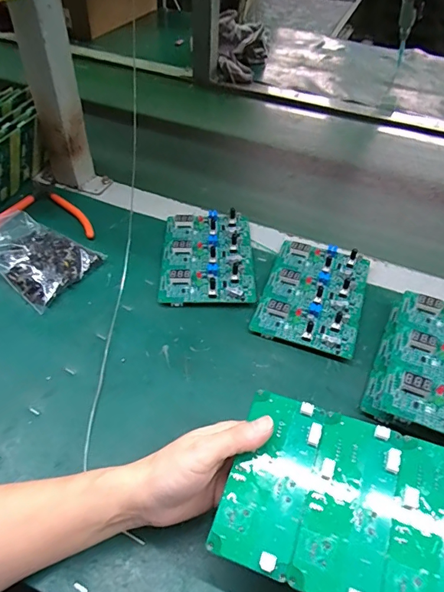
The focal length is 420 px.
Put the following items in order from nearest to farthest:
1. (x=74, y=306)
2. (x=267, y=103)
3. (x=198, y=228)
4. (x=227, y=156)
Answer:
(x=74, y=306) → (x=198, y=228) → (x=227, y=156) → (x=267, y=103)

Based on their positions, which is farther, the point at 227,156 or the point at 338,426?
the point at 227,156

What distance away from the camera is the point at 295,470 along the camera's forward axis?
0.887 ft

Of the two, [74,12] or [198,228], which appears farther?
[74,12]

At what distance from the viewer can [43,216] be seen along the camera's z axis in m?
0.545

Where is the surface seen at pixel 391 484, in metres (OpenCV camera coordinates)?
(0.106, 0.118, 0.260)

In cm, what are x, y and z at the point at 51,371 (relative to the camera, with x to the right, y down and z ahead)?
(-16.2, 7.2, 39.5)

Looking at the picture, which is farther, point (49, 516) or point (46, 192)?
point (46, 192)

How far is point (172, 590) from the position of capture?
11.31 inches

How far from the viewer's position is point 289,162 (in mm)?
683

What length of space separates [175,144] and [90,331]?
376 mm

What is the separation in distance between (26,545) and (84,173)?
0.469m

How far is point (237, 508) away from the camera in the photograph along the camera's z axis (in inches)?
10.22

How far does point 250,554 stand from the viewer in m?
0.246

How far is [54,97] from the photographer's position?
49.9 centimetres

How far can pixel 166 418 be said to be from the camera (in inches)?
14.72

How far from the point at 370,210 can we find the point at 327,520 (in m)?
0.463

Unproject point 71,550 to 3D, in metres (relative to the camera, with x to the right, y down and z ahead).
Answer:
(-0.099, 0.169, 0.275)

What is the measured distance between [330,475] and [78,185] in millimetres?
506

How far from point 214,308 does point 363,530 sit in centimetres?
25.9

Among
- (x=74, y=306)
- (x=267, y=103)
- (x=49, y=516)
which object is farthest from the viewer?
(x=267, y=103)

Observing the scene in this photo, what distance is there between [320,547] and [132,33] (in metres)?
1.191

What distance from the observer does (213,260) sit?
0.483m
